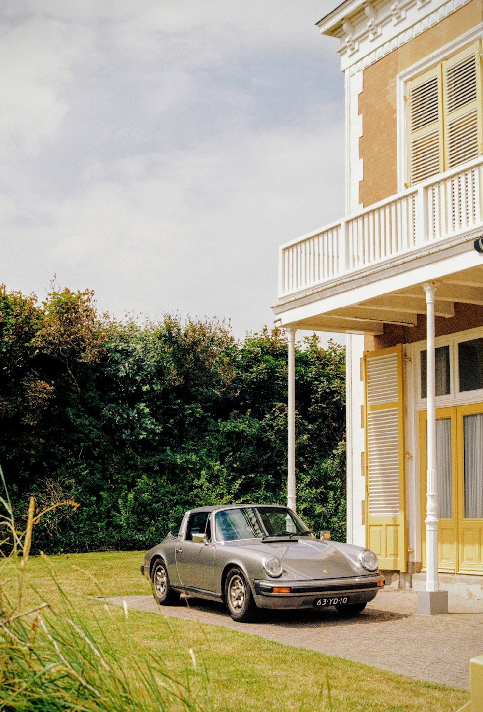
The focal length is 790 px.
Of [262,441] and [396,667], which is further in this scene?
[262,441]

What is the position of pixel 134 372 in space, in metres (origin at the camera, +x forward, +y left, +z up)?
(20.58, 2.81, -0.44)

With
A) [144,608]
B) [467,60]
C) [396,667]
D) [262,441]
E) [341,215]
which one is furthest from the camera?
[262,441]

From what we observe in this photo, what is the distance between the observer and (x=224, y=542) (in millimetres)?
9734

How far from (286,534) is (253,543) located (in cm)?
53

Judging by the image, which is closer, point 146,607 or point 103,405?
point 146,607

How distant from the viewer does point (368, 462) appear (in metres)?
13.6

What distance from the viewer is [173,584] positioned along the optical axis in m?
10.4

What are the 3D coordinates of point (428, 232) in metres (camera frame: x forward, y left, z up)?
(10.88, -2.58, 1.71)

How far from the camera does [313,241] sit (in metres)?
13.1

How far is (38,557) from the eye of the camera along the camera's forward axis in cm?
1658

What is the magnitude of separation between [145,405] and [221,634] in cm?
1293

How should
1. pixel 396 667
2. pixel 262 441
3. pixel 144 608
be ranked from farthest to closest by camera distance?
1. pixel 262 441
2. pixel 144 608
3. pixel 396 667

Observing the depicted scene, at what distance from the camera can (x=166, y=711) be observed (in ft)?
8.95

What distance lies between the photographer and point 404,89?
535 inches

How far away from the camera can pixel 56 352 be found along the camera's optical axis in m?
19.1

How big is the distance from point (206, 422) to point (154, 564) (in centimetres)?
1090

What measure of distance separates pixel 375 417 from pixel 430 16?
6.75 metres

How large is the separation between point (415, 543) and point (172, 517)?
8853 millimetres

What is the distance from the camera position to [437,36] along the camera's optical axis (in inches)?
508

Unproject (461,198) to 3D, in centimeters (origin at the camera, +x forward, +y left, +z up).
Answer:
(1039, -291, 208)

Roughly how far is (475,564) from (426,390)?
9.24ft

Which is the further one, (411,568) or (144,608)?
(411,568)
